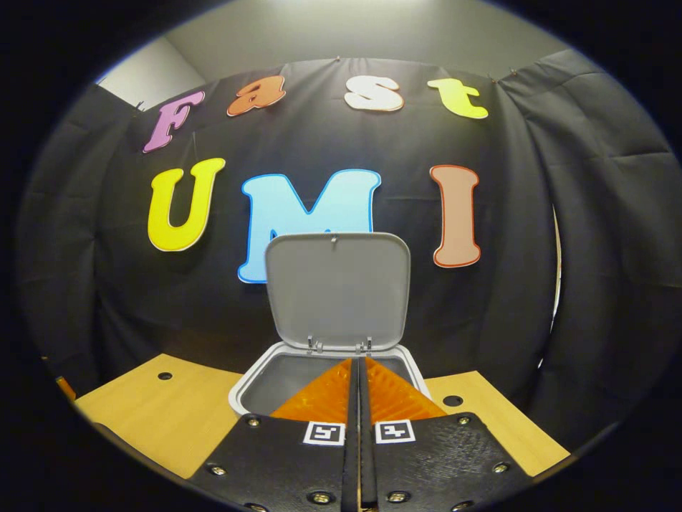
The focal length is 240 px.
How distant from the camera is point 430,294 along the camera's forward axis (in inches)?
20.63

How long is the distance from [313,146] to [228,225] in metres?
0.309

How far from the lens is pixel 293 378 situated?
315mm

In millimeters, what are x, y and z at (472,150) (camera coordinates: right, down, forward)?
(363, -344, 503)

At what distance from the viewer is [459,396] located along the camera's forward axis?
43.6cm

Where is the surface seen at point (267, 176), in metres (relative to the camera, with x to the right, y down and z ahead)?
(-0.182, -0.222, 0.512)

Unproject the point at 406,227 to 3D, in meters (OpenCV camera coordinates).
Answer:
(0.149, -0.074, 0.503)

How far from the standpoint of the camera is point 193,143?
0.546 meters

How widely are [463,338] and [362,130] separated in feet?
2.306

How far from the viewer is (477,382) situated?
479mm

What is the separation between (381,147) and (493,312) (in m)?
0.595

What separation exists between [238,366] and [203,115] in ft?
3.146

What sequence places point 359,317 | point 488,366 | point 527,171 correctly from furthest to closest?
point 488,366
point 527,171
point 359,317

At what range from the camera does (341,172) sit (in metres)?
0.504

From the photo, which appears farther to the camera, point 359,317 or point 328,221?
point 328,221

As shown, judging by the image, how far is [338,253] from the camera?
0.955 feet

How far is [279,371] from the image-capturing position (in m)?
0.294

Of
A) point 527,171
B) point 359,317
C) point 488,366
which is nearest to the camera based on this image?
point 359,317

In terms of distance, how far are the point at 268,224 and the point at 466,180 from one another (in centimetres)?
51.1

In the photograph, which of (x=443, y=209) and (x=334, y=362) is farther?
(x=443, y=209)

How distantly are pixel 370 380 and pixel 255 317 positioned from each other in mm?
489

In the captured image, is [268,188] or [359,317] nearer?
[359,317]

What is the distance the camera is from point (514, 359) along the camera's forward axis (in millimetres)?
483
